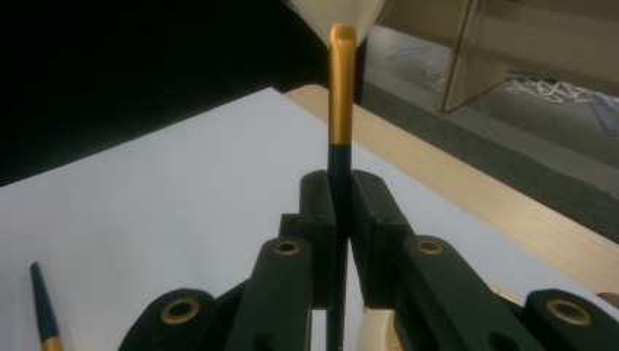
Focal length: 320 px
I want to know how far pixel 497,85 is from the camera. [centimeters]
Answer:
approximately 190.9cm
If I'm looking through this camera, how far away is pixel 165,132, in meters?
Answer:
approximately 0.489m
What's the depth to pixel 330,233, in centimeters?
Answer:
approximately 7.4cm
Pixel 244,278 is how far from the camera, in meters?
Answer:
approximately 0.299m
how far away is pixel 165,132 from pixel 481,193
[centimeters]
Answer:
approximately 45.3cm
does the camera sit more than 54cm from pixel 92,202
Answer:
no
